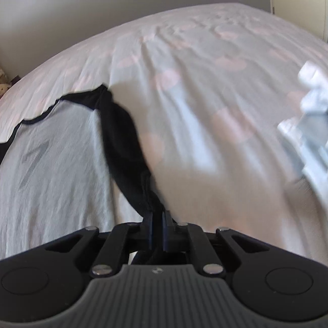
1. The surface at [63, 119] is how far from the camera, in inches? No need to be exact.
I'd say 15 inches.
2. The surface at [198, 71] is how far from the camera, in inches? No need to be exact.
I'd say 14 inches.
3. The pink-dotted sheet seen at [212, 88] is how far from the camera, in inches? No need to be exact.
I'd say 12 inches.
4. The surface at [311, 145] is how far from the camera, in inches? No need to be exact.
I'd say 6 inches.
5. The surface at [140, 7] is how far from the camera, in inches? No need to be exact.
I'd say 49 inches.
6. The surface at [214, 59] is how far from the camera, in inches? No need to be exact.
I'd say 14 inches.
